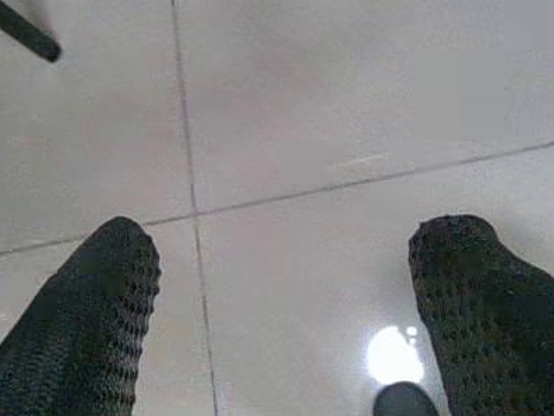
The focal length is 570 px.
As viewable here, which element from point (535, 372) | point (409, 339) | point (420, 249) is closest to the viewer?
point (535, 372)

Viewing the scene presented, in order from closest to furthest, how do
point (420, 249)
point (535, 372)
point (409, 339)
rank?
point (535, 372) < point (420, 249) < point (409, 339)

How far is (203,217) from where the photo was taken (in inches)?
26.20

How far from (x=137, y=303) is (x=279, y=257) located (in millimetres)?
552

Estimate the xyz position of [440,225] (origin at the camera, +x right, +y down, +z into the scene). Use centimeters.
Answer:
(2.7, 0.3, 9.8)

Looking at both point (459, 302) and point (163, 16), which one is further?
point (163, 16)

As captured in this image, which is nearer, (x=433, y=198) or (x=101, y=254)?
(x=101, y=254)

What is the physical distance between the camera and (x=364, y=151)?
633mm

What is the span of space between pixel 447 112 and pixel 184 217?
1.036ft

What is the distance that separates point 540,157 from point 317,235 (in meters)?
0.240

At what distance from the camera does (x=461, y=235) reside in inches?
3.66

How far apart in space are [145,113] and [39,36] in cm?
17.4

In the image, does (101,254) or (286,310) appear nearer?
(101,254)

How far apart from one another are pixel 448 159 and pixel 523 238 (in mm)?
108

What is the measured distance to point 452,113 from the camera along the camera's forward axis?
0.620 meters

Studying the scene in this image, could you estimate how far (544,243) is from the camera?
580mm

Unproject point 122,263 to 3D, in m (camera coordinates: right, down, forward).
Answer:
(-0.023, 0.008, 0.084)

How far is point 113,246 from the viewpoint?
8.9 cm

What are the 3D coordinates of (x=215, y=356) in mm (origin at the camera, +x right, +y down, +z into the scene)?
(-69, 167, 635)

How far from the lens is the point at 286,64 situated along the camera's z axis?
0.672m

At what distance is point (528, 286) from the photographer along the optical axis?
74 mm

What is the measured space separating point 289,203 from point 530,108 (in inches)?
10.62

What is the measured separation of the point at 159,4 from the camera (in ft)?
2.397
